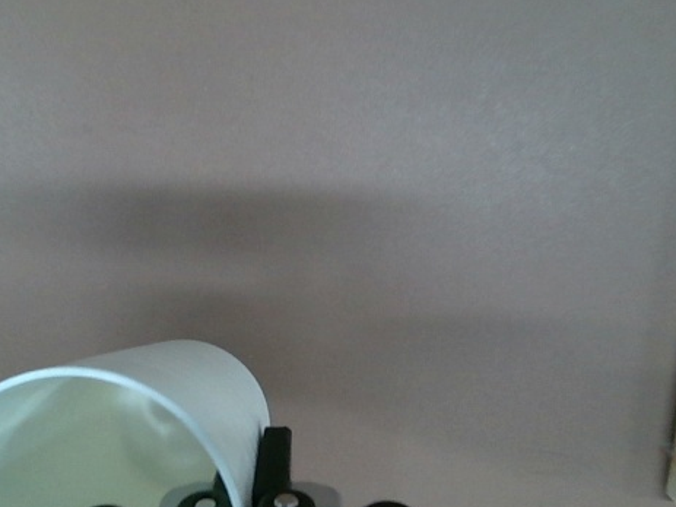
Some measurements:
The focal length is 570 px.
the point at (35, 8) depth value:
26 centimetres
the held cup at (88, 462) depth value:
17 centimetres
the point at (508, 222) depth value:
27 centimetres
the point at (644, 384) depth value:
28 centimetres
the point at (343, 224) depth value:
27 centimetres
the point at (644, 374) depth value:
28 centimetres
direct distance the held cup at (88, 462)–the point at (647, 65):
28 centimetres
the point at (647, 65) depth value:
26 centimetres
